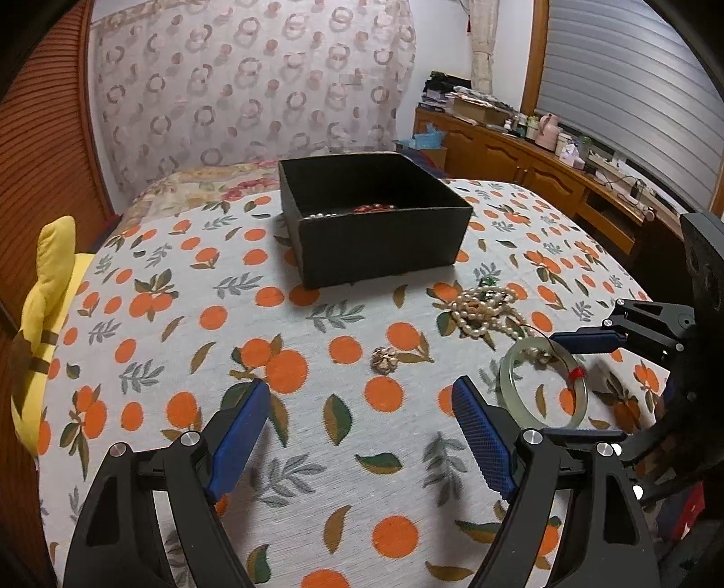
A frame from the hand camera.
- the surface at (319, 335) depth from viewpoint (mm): 167
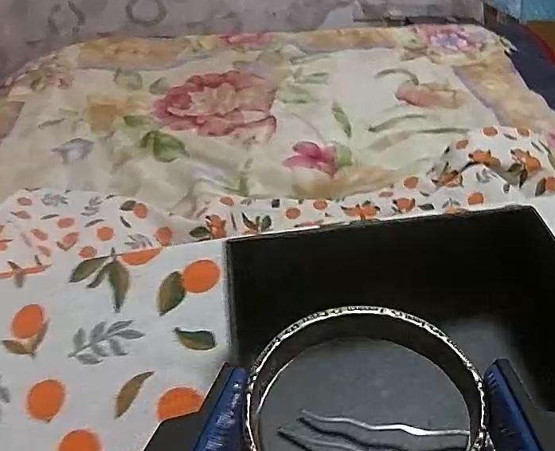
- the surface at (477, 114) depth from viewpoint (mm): 903
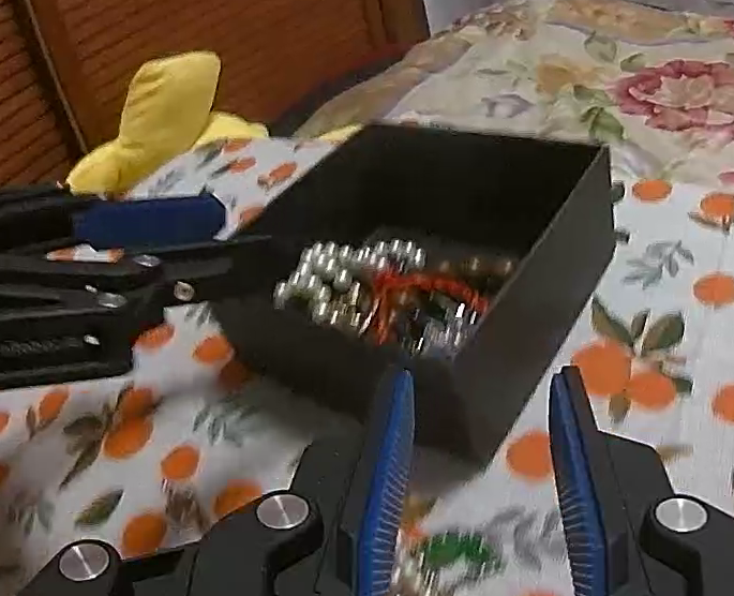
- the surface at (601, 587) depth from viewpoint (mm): 71
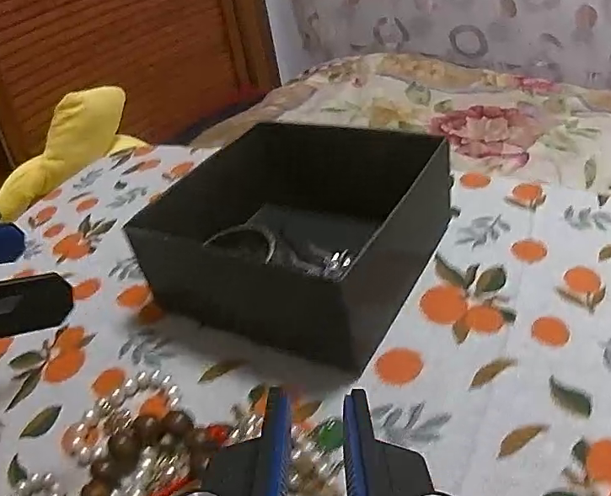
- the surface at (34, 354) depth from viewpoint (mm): 272
